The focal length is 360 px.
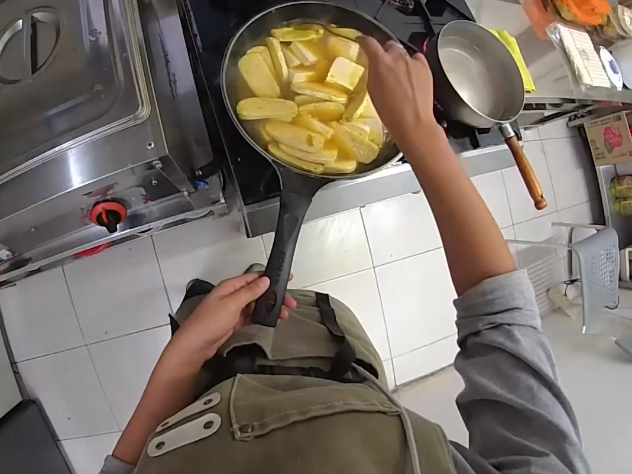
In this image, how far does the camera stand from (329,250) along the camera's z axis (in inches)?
55.86

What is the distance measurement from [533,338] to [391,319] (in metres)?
1.186

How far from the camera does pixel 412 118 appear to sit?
365 mm

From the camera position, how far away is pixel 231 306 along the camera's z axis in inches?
14.62

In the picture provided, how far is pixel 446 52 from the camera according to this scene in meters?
0.600

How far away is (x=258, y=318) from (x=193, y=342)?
3.39 inches

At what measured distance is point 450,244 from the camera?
0.371 meters

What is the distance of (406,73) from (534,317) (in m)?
0.281

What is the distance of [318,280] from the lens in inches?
55.28

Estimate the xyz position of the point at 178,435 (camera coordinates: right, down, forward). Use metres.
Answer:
(-0.098, 0.143, 0.220)

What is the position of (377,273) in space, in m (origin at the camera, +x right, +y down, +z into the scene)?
(0.249, 0.144, 1.444)

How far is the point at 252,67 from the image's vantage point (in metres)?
0.480

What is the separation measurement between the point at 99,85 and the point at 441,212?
0.378 meters

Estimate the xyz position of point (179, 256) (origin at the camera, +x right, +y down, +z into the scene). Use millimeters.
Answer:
(-514, 71, 1302)

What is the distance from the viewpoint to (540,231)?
5.401 feet

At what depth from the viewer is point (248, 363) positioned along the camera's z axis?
0.407m

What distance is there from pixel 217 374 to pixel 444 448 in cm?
27.2
